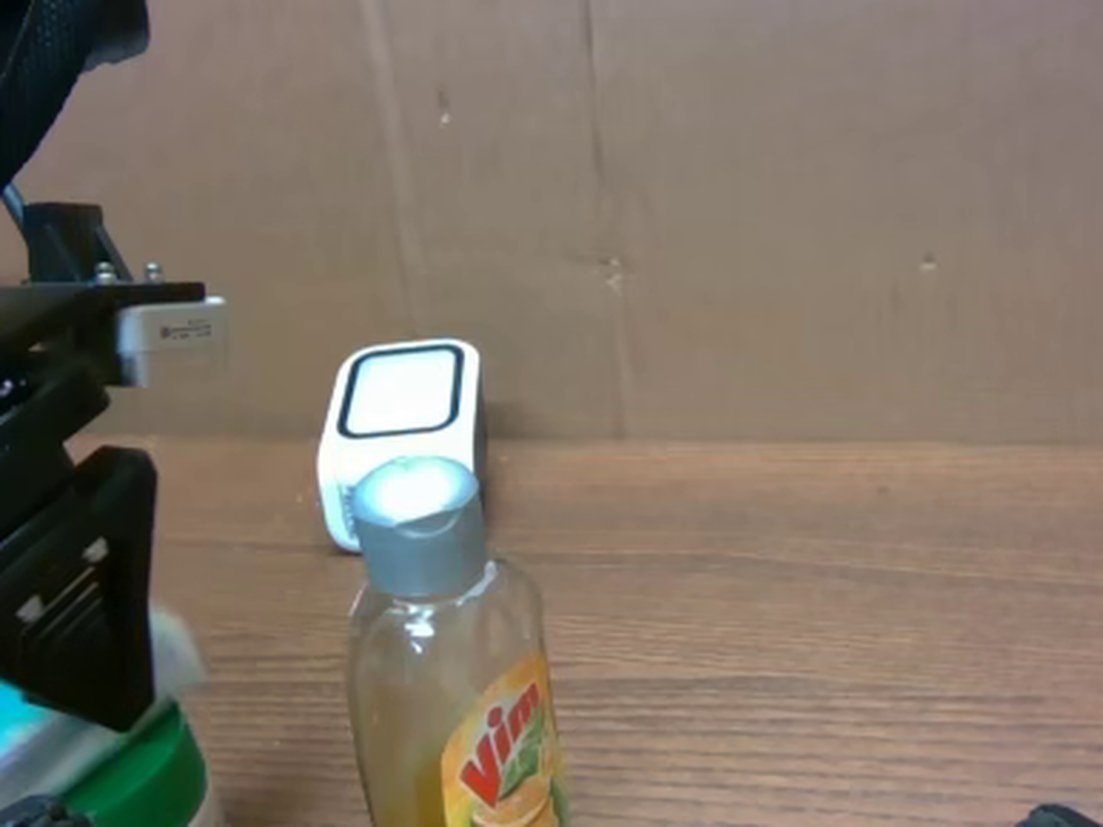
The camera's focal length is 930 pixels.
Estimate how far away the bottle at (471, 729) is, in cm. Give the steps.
Actual span ≈ 5.1 cm
Edge pixels: (356, 748), (553, 717)
Span in pixels = √((553 − 356)² + (748 − 717)²) = 199 px
Depth = focal length × actual span ÷ span in pixels = 930 × 5.1 ÷ 199 = 23.8 cm
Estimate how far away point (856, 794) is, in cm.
33.2
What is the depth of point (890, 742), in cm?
35.4
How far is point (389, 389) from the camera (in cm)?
55.3
